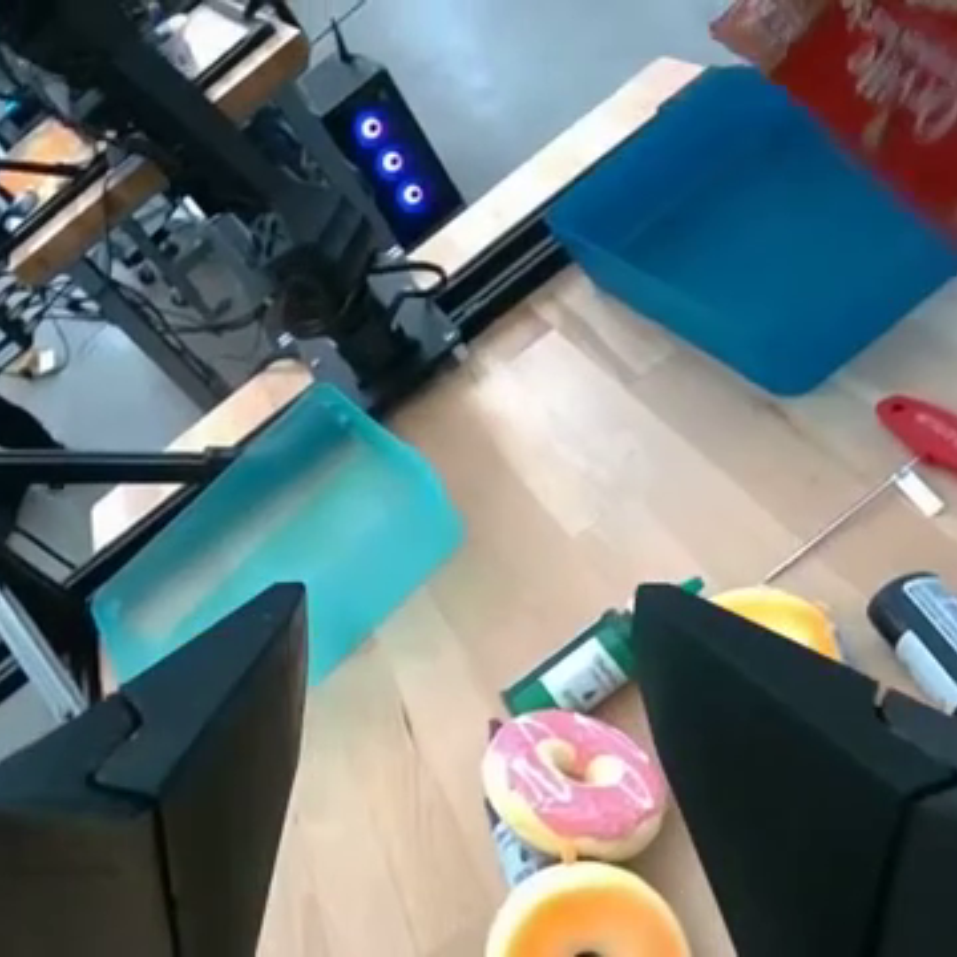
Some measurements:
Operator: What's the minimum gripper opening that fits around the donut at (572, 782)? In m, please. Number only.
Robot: 0.080
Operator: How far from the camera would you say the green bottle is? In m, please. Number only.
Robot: 0.442
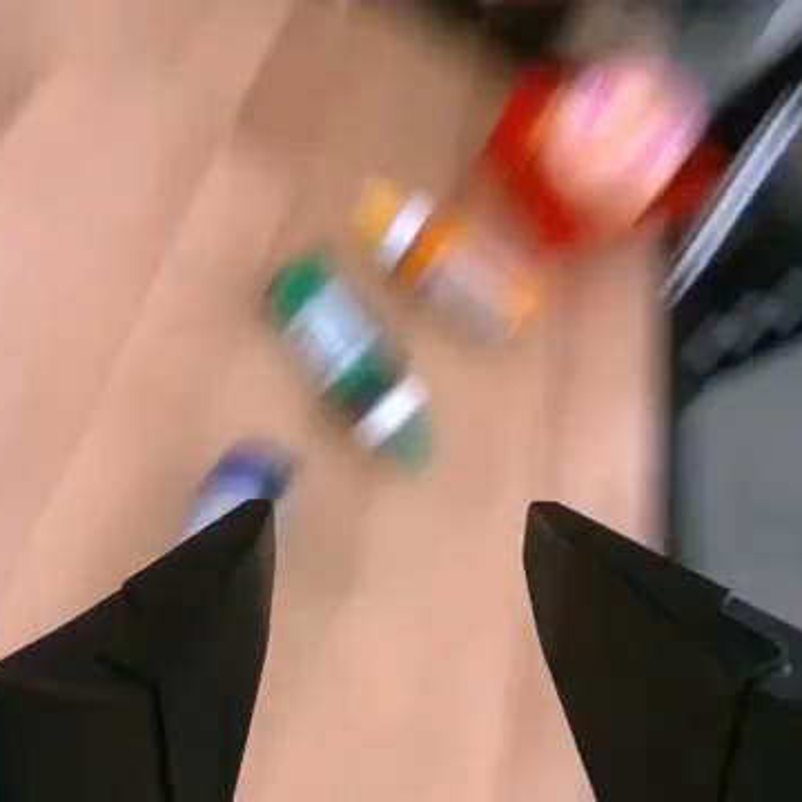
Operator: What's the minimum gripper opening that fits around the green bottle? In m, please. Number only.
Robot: 0.039
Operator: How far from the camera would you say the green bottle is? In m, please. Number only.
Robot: 0.352
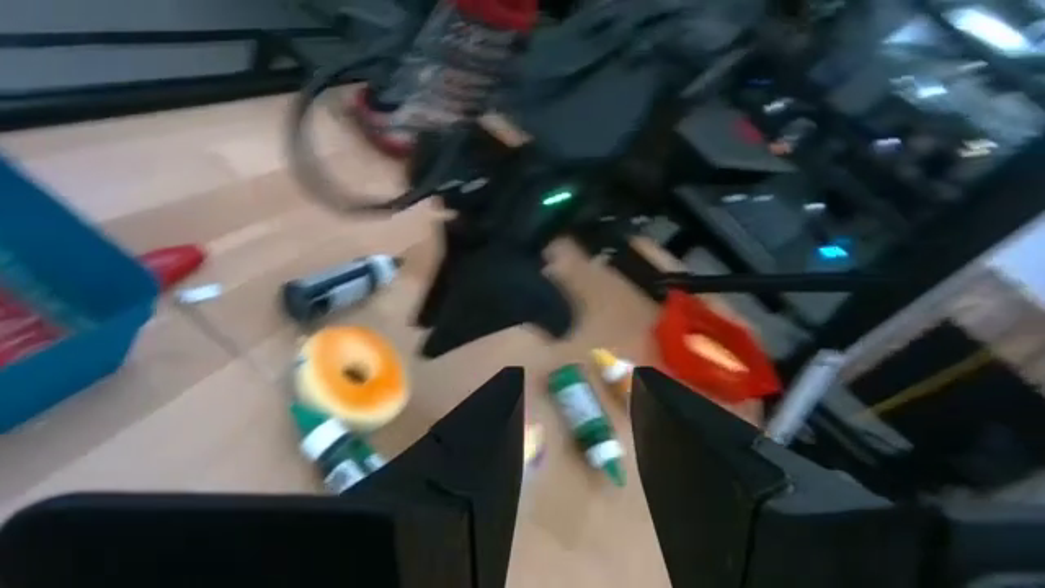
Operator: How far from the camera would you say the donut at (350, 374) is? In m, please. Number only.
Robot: 0.387
